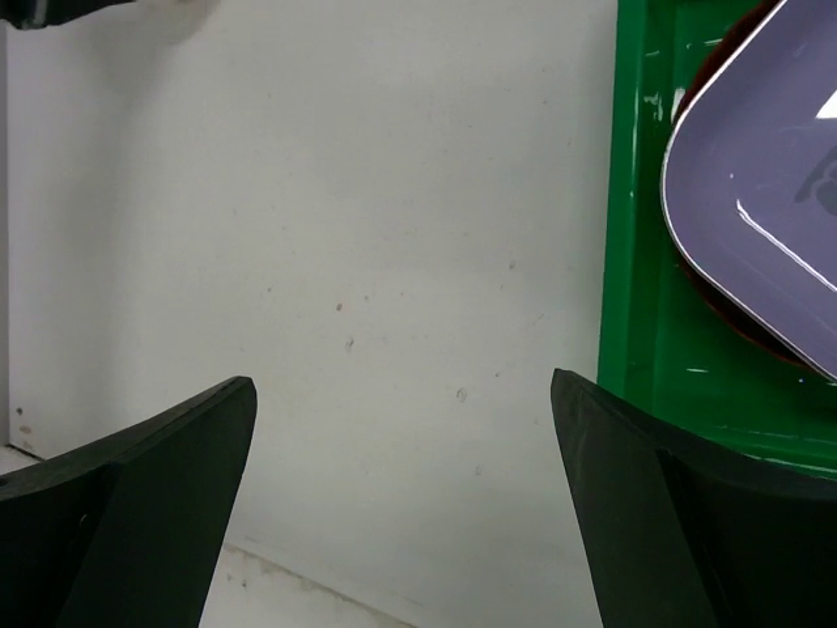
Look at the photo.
Question: If I add a logo on one half, which half keeps it off the part of the bright green plastic bin near (641, 262), right or left? Format: JSON
Answer: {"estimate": "left"}

Question: Were the photo reflected across its horizontal midline, where would the lavender plate near (772, 170) end up, left or right? Format: JSON
Answer: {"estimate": "right"}

Question: To centre the bright green plastic bin near (641, 262) in a zoomed-in view, which direction should the image itself be dragged, right or left? Format: JSON
Answer: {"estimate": "left"}

